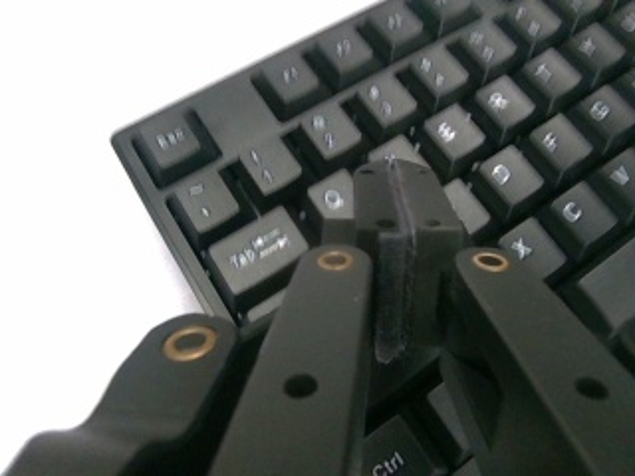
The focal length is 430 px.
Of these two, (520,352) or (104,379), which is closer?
(520,352)

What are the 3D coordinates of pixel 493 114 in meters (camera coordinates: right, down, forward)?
(0.050, -0.036, 0.119)

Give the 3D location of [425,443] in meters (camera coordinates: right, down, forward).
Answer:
(0.024, 0.046, 0.094)

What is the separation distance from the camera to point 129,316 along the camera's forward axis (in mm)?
125

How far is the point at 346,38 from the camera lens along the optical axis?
0.130 metres

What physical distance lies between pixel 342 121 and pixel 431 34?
0.046 metres

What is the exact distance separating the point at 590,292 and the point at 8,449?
0.495 ft

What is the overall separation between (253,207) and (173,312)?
0.038 metres

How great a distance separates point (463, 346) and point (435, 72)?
0.084m

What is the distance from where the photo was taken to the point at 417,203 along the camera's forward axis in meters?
0.088

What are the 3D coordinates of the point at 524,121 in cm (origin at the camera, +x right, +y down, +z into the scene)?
(6.0, -3.4, 11.9)

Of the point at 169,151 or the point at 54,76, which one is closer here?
the point at 169,151

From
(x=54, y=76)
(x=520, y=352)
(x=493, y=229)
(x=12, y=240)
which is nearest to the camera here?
(x=520, y=352)

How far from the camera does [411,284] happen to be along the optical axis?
3.27 inches

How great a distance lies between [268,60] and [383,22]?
38 mm

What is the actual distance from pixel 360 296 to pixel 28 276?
0.109m

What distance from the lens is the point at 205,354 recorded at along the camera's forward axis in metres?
0.064

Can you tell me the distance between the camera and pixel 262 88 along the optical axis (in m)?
0.129

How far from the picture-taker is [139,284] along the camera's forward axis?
0.128m

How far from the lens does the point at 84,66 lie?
0.160 m

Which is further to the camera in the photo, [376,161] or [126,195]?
[126,195]

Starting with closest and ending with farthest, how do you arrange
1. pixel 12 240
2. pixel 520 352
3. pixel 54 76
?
pixel 520 352 → pixel 12 240 → pixel 54 76

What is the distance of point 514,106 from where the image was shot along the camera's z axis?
0.390 feet
